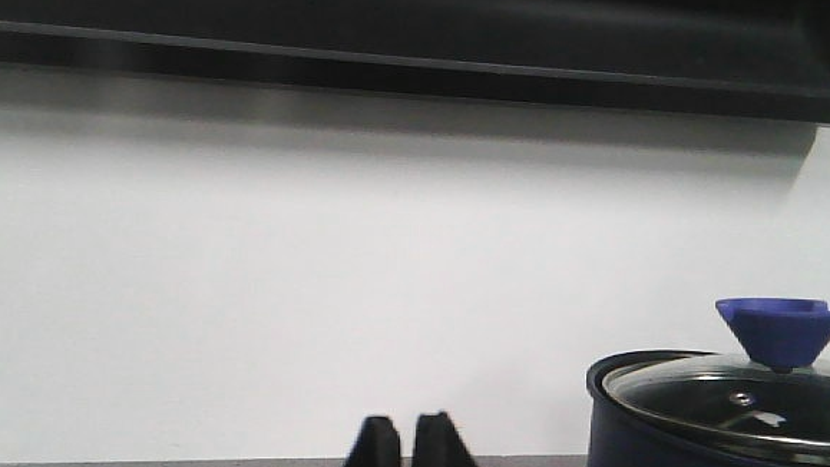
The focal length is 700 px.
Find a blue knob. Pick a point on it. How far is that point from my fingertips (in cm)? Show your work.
Where the fingertips would meet: pixel (407, 465), depth ≈ 11.6 cm
Blue knob: pixel (783, 333), depth ≈ 33.8 cm
Ahead = object depth - fingertip depth = 33.8 - 11.6 = 22.2 cm
Right of the fingertips ≈ 17.8 cm
Down from the fingertips ≈ -0.1 cm
Distance = √(ahead² + right² + down²) = √(22.2² + 17.8² + (-0.1)²) = 28.5 cm
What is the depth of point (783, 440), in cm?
29.3
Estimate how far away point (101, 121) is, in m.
0.516
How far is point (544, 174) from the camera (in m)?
0.582
